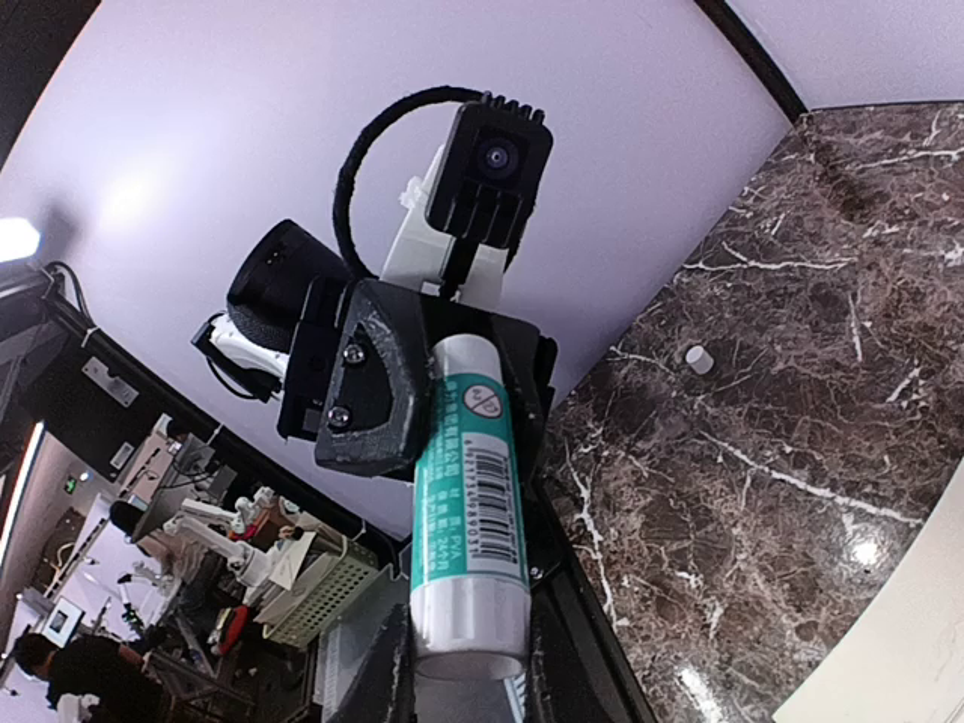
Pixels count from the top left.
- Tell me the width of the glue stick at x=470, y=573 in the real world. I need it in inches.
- 0.8 inches
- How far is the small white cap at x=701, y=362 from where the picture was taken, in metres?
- 0.519 metres
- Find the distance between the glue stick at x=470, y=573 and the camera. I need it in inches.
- 3.3 inches
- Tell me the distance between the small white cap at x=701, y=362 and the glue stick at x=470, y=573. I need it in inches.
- 19.8 inches
